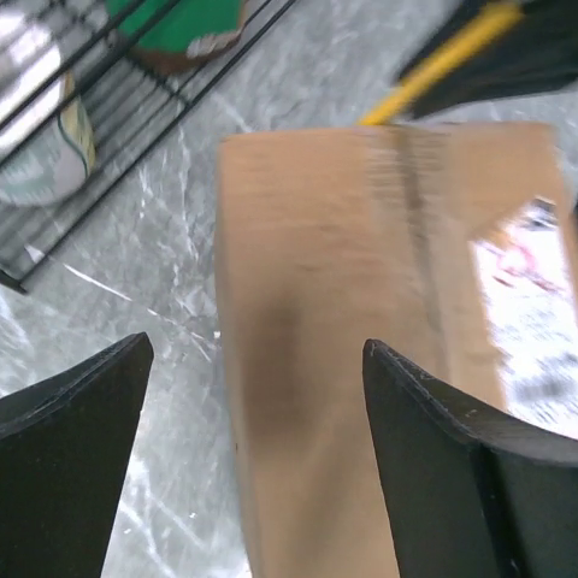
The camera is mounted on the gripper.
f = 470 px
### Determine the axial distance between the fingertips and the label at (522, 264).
8.2 cm

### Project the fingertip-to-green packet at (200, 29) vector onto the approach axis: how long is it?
32.1 cm

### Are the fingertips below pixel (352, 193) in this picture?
yes

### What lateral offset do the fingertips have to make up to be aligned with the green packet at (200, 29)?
5.7 cm left

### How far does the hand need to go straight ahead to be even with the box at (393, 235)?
8.7 cm

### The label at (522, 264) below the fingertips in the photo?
no

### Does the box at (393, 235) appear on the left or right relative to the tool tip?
right

